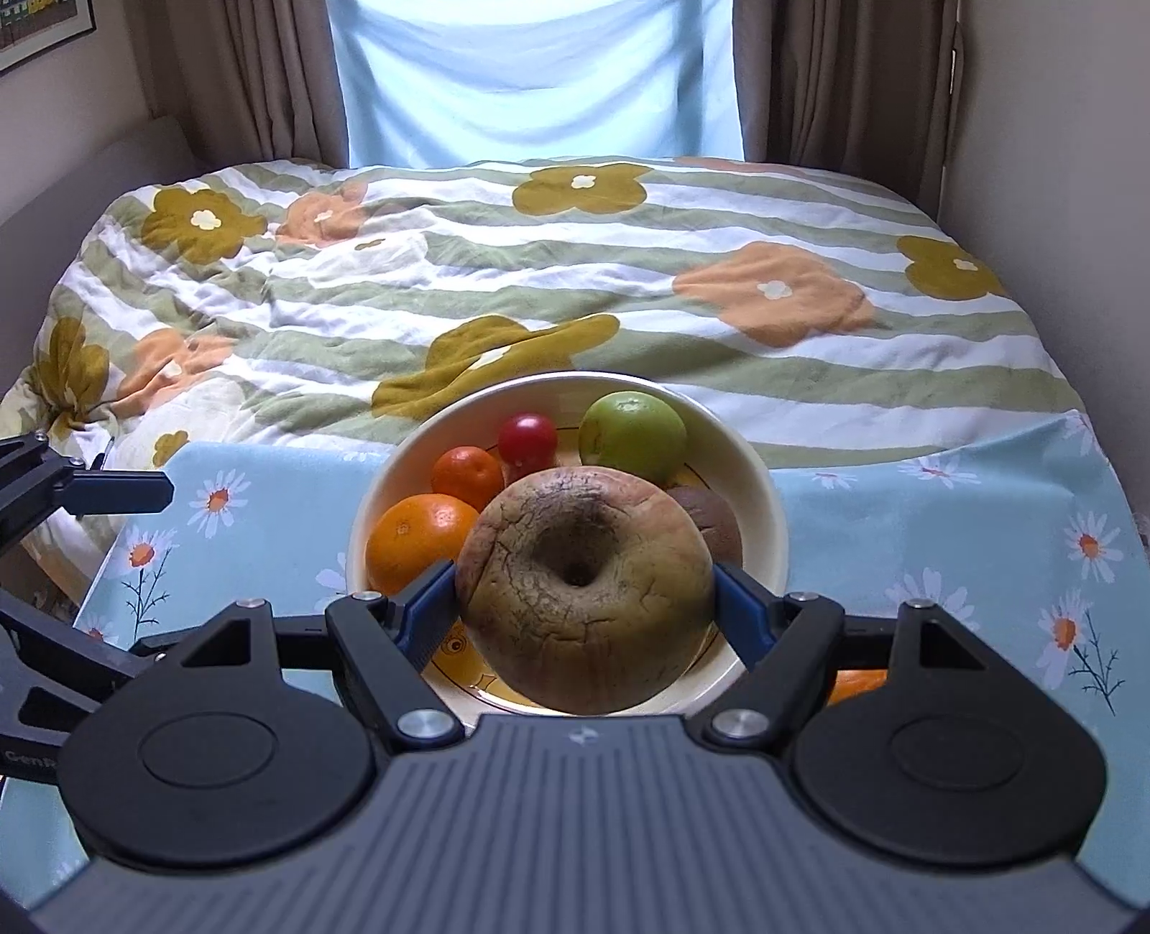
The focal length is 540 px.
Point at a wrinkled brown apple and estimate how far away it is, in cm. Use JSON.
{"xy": [584, 582], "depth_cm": 12.0}
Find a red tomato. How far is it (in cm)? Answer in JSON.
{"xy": [529, 439], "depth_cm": 27.7}
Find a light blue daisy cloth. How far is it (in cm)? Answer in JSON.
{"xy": [1015, 530], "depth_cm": 23.9}
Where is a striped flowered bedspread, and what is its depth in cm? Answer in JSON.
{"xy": [277, 303], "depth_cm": 82.0}
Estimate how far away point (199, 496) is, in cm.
30.0
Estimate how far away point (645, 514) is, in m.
0.12
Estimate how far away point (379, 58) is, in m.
1.15
